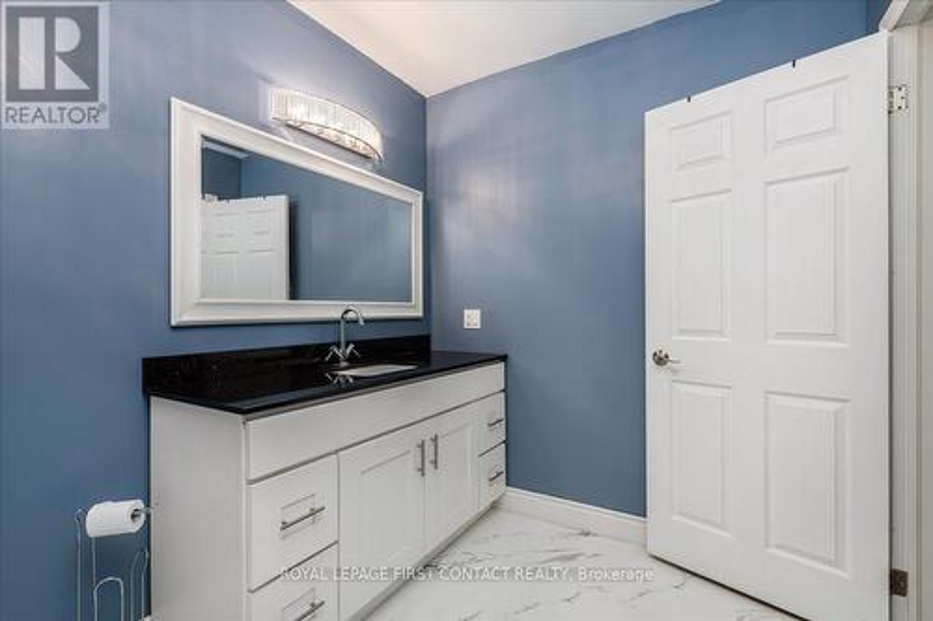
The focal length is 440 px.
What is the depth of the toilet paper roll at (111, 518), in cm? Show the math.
Edge pixels: (83, 522), (146, 514)
Actual size ≈ 16.8 cm
Apparent size = √((146 - 83)² + (522 - 514)²) = 64 px
Distance from the camera = focal length × actual size / apparent size = 440 × 16.8 / 64 = 115.5 cm
